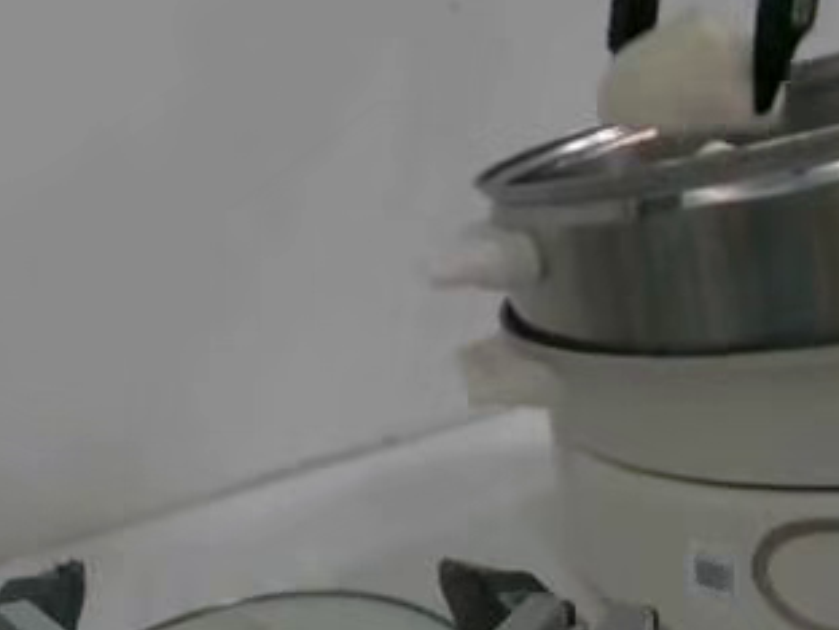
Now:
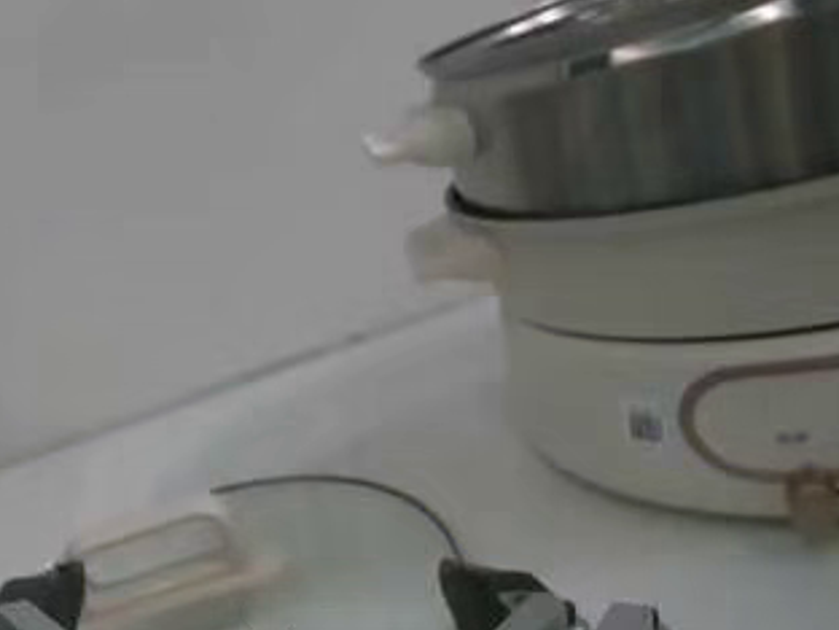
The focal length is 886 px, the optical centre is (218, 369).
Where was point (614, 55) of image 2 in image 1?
[686, 197]
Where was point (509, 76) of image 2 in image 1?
[574, 209]
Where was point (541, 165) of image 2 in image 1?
[607, 298]
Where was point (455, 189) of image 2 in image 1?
[510, 307]
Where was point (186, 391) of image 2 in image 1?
[216, 486]
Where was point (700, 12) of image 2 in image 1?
[780, 161]
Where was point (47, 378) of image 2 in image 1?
[74, 466]
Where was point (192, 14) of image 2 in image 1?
[240, 113]
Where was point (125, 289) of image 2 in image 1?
[158, 380]
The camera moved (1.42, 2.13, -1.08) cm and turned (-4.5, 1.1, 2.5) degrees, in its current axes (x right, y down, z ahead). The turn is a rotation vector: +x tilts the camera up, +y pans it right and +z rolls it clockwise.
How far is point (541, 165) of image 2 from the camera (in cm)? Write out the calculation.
In image 1: (607, 298)
Lens distortion: small
With the camera's turn undone = (607, 298) rotated by (4.5, -1.1, -2.5) degrees = (586, 212)
Parallax in y = 212 − 165 = 47 px
Pixels from centre = 212 − 369 = -157 px
Depth = (focal length × move down − pixels from centre × move ahead) / parallax = (886 × 2.13 − (-157) × (-1.08)) / 47 = (1887.18 − 169.56) / 47 = 1717.62 / 47 = 36.5 cm
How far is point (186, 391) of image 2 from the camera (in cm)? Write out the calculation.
In image 1: (216, 486)
Lens distortion: small
With the camera's turn undone = (216, 486) rotated by (4.5, -1.1, -2.5) degrees = (203, 416)
Parallax in y = 416 − 391 = 25 px
Pixels from centre = 416 − 369 = 47 px
Depth = (focal length × move down − pixels from centre × move ahead) / parallax = (886 × 2.13 − 47 × (-1.08)) / 25 = (1887.18 − (-50.76)) / 25 = 1937.94 / 25 = 77.5 cm
